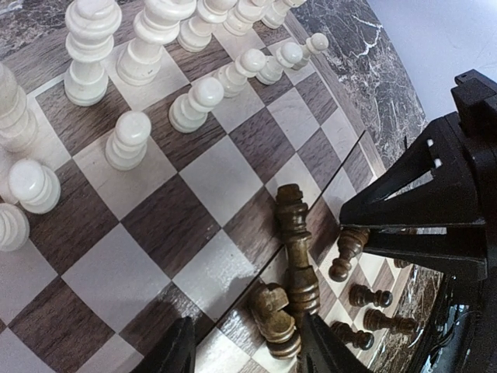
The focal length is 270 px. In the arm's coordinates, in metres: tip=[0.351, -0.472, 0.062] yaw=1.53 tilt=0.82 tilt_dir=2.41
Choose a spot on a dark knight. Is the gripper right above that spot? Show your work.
Dark knight: at (272, 318)
Spot straight below the gripper: (225, 318)
Error right in the image ≈ 0.015 m
Error up in the image ≈ 0.000 m
Image right, in the arm's axes = (cos(yaw), sin(yaw)) = (cos(1.53), sin(1.53)) = (0.041, 0.999)
Image up, in the arm's axes = (-sin(yaw), cos(yaw)) = (-0.999, 0.041)
Move = error right × image right + error up × image up = 0.015 × (0.041, 0.999) + 0.000 × (-0.999, 0.041) = (0.001, 0.015) m
Target = tip + move = (0.351, -0.472) + (0.001, 0.015) = (0.352, -0.457) m
Distance to move = √(0.001² + 0.015²) = 0.015 m
Lined up (within 0.02 m)? 0.015 < 0.02, so yes
